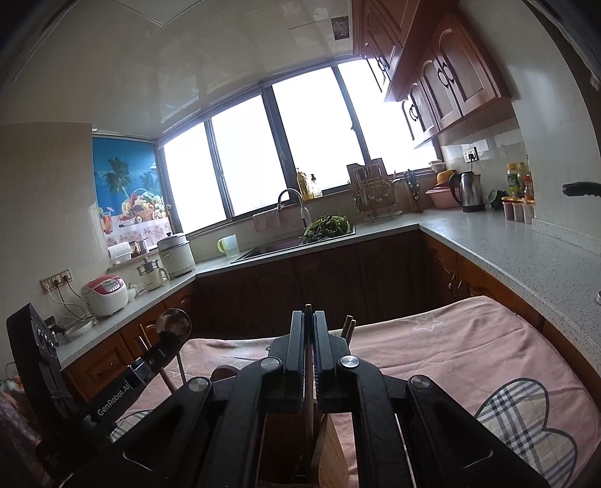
Prompt: Locate a wooden holder with one point. Don't guess: give "N/A" if it isn't shown.
Response: 331,447

Prompt: Can you tell how far the spot at pixel 473,99 is from the camera in cm? Reply in plain English.
Response: Roughly 54.8 cm.

Prompt: Can you tell how far the spot at pixel 370,316 is from the camera in cm? Reply in plain English.
Response: Roughly 129.6 cm from the viewpoint.

